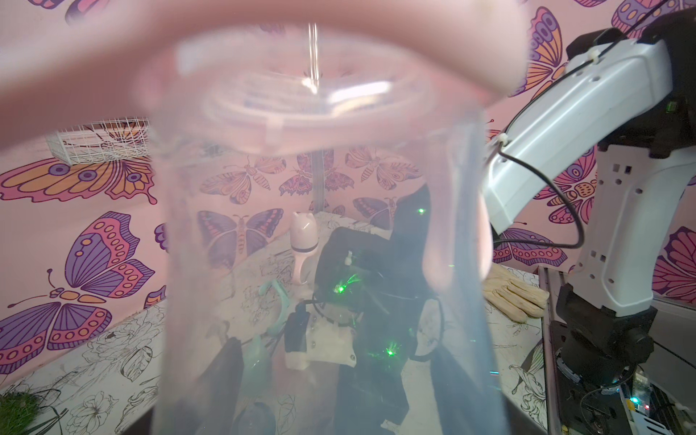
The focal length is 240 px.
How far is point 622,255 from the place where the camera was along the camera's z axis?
0.28m

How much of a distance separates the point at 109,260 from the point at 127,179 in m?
0.16

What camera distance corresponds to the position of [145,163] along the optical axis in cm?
52.8

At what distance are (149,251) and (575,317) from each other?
2.600 feet

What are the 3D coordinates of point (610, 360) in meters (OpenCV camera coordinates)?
(0.376, 0.189, 0.334)

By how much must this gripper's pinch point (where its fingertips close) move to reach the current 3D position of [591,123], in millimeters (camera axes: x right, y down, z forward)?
(221, -123, 115)

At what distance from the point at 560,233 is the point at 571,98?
52.3 cm

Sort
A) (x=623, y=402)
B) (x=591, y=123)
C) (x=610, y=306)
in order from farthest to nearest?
(x=623, y=402), (x=610, y=306), (x=591, y=123)

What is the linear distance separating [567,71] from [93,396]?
0.73 meters

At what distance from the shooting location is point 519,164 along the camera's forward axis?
213 mm

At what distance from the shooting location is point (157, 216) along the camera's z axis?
22.02 inches

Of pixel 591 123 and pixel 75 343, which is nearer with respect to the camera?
pixel 591 123

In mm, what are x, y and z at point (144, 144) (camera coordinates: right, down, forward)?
(-408, -137, 520)

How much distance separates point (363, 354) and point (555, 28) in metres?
0.67

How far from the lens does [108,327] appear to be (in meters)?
0.51

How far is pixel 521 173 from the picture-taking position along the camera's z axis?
0.698 ft

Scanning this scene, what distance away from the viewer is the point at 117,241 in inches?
19.90

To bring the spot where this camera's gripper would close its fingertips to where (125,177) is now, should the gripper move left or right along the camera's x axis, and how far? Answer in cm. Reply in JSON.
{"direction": "left", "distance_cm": 43.4}

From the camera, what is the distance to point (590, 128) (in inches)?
8.34

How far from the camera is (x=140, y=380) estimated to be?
0.40 metres

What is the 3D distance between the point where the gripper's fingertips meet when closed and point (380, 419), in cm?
28.1

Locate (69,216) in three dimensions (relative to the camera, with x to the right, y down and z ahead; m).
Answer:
(-0.485, 0.005, 0.443)

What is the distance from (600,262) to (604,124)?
0.578 feet

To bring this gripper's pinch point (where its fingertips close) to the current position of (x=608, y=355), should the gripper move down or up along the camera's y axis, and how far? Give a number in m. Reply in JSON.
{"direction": "down", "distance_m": 0.130}

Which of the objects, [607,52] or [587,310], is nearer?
[607,52]

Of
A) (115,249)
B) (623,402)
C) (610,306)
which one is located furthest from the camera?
(115,249)
